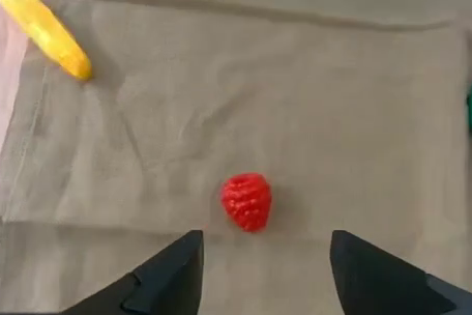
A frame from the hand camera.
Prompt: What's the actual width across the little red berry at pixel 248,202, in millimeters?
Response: 22

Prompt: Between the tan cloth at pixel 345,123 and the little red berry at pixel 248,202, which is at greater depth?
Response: tan cloth

